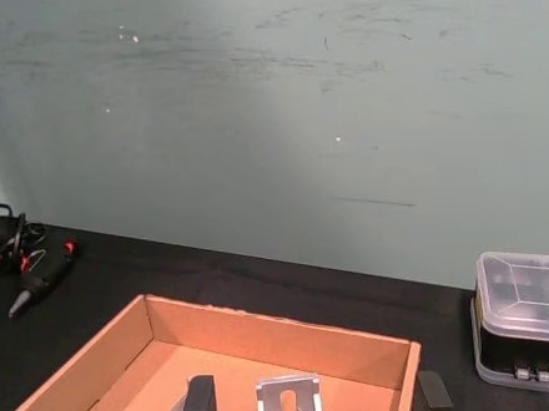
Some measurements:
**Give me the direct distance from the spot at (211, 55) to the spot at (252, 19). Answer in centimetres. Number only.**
8.4

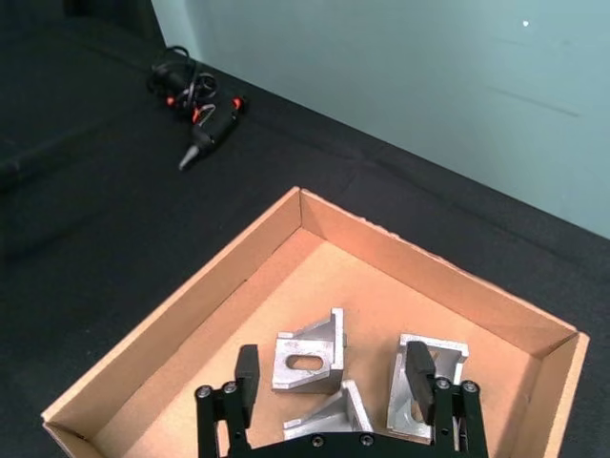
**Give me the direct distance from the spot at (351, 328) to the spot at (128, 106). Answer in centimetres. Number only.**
35.9

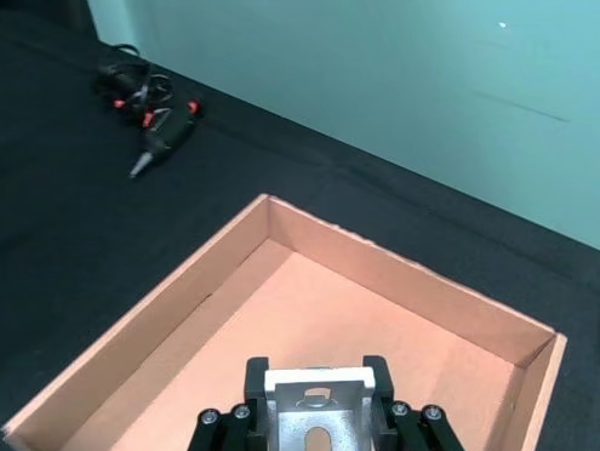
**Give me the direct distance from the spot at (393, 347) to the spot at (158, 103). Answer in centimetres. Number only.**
29.0

